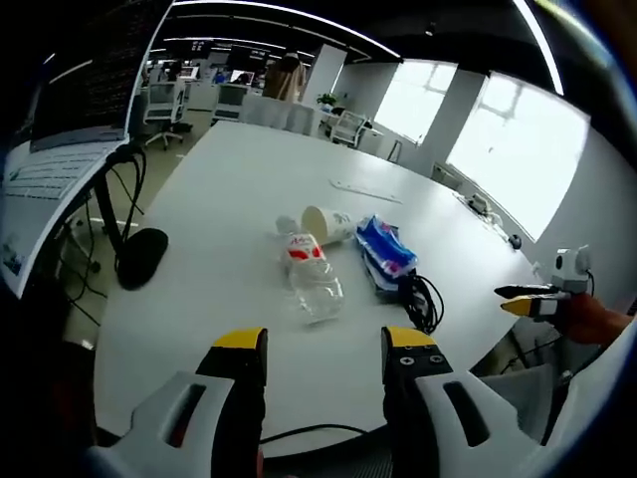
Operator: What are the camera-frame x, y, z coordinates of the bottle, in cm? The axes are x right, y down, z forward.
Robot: -1.2, 5.9, 26.5
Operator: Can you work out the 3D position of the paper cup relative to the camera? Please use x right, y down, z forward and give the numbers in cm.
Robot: 1.0, -1.7, 34.0
